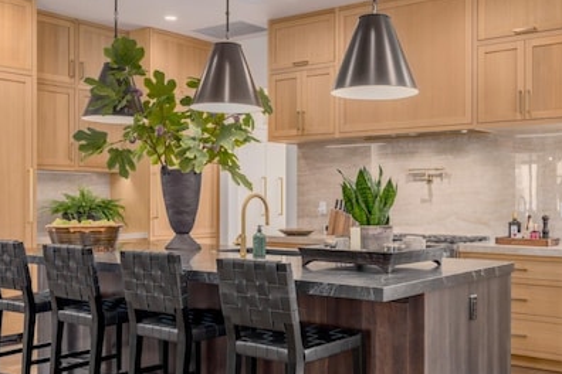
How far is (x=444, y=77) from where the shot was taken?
520 cm

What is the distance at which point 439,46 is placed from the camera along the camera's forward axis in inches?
206

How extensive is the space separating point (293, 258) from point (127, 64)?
1497 millimetres

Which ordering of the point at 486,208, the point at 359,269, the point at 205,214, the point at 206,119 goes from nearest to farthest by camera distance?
1. the point at 359,269
2. the point at 206,119
3. the point at 486,208
4. the point at 205,214

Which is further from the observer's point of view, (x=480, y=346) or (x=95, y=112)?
(x=95, y=112)

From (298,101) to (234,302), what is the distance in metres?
3.59

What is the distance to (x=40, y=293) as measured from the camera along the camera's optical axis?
4.09m

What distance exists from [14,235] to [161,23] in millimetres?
2340

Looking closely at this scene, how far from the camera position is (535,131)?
5.07 meters

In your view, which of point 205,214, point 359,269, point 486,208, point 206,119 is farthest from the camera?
point 205,214

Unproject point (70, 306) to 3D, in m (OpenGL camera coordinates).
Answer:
(-1.08, -0.62, -3.66)

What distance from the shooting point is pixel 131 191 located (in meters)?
6.97

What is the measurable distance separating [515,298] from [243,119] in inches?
86.1

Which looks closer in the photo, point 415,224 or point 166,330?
point 166,330

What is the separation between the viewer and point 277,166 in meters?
7.67

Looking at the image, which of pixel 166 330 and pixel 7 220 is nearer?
pixel 166 330

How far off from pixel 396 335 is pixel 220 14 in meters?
4.18

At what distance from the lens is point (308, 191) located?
21.1 feet

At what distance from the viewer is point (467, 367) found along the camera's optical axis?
2.93m

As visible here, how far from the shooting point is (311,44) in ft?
19.6

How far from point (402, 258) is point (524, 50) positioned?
2646 mm

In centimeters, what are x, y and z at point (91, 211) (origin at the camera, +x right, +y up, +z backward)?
(-122, -16, -462)

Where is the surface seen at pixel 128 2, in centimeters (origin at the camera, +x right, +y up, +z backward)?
(-123, 150, -591)
